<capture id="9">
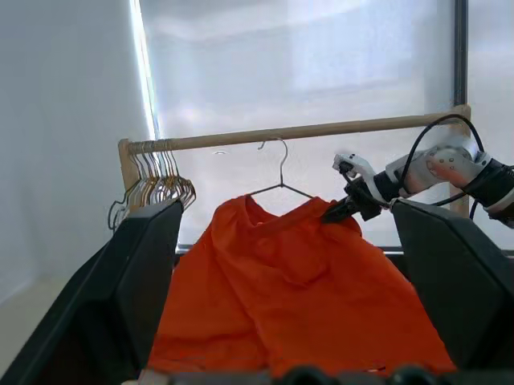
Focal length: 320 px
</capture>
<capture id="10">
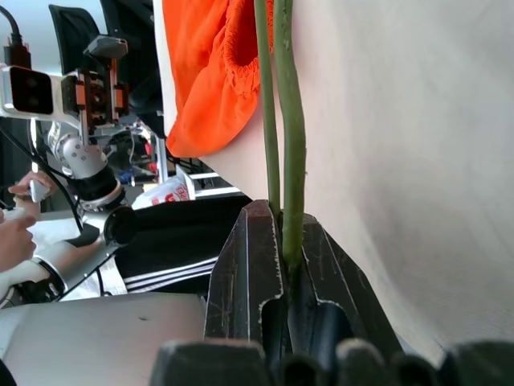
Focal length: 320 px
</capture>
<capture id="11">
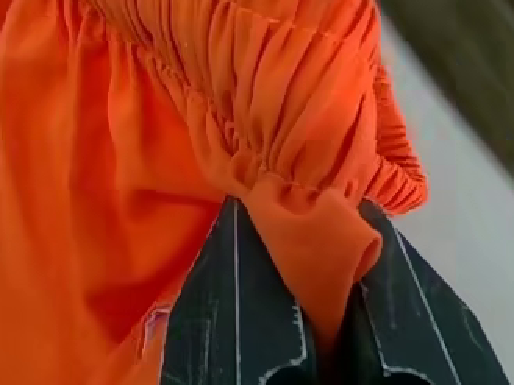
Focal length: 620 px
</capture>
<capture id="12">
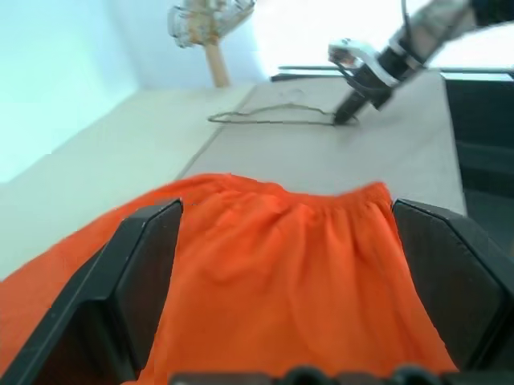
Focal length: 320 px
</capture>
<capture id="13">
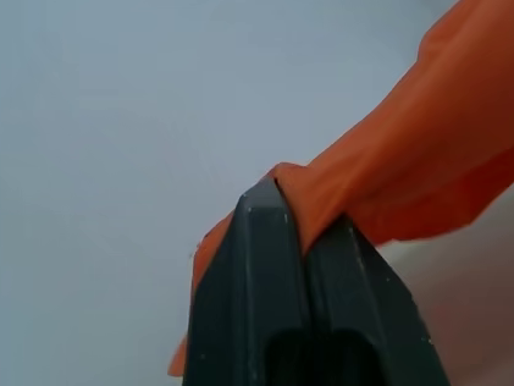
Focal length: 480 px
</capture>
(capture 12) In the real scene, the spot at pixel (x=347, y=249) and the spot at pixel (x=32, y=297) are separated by 34.5 cm, point to point.
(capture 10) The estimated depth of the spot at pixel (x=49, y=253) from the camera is 40.2 cm.
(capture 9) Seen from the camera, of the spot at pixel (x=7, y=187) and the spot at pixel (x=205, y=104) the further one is the spot at pixel (x=205, y=104).
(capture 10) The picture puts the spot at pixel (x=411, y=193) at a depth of 10.2 cm.
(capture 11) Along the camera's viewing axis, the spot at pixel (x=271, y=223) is 6.8 cm out.
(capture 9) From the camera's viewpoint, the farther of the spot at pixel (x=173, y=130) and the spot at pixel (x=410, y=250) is the spot at pixel (x=173, y=130).
